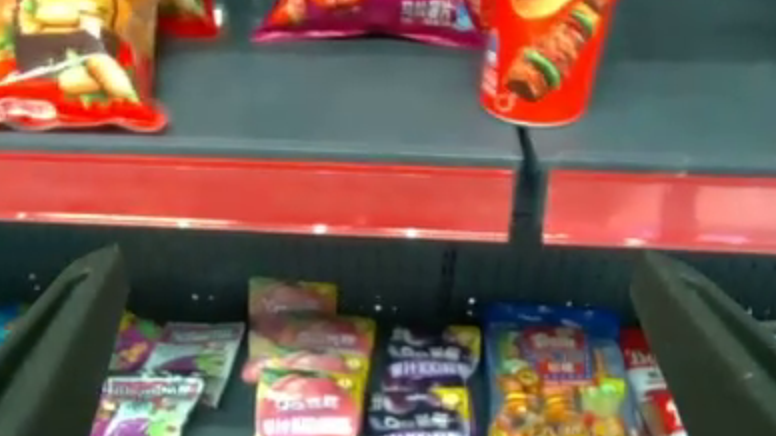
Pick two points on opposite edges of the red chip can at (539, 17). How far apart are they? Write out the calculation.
Actual size ≈ 6.6 cm
Edge pixels: (487, 4), (605, 35)
Apparent size = √((605 - 487)² + (35 - 4)²) = 122 px
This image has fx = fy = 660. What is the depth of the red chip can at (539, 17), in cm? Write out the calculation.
Distance from the camera = focal length · actual size / apparent size = 660 · 6.6 / 122 = 35.7 cm
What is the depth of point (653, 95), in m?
0.415
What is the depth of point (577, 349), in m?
0.744
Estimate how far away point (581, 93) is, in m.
0.379
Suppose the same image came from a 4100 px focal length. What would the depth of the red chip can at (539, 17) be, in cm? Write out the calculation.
Distance from the camera = focal length · actual size / apparent size = 4100 · 6.6 / 122 = 221.8 cm
